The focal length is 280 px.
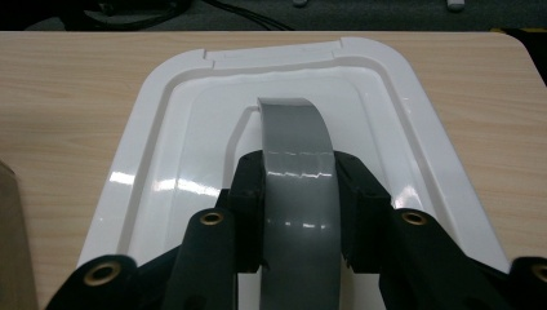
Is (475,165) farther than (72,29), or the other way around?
(72,29)

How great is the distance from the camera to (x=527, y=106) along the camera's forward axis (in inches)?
9.12

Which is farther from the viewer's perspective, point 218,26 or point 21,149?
point 218,26

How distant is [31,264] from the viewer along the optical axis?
0.200m

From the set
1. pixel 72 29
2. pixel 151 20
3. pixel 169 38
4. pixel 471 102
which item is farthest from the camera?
pixel 151 20

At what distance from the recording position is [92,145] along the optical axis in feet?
0.845

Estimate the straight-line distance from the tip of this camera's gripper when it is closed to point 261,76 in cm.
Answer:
8.8

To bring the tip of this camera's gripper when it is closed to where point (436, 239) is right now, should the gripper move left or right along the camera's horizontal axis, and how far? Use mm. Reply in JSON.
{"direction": "right", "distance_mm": 25}

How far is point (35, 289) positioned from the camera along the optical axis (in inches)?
7.48

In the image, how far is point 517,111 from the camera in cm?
22.9

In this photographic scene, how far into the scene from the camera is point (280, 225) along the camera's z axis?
0.076 meters

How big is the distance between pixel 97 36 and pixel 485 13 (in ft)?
5.393

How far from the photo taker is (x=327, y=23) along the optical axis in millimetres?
1395

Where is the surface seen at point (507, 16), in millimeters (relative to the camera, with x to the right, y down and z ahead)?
(1086, -640, 1290)

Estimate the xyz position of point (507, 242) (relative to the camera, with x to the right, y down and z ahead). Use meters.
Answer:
(0.149, 0.055, 0.176)

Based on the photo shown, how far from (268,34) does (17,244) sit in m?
0.302

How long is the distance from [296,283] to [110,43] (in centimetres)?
38.7

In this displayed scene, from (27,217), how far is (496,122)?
1.264 feet

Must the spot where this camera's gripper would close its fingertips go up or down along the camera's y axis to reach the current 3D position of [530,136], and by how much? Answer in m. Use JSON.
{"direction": "up", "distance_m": 0.021}

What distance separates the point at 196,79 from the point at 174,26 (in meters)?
1.562

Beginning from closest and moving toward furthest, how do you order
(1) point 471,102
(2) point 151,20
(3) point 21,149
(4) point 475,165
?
(4) point 475,165
(1) point 471,102
(3) point 21,149
(2) point 151,20

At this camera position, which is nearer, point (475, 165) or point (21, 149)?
point (475, 165)

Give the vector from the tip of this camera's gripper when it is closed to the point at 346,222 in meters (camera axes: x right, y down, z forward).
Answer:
(0.011, 0.012, -0.038)

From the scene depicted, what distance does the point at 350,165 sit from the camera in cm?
8.4

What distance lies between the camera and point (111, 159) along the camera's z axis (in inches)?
9.67

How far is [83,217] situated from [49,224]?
2.7cm

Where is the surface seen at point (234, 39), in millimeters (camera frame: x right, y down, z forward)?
(-45, -134, 326)
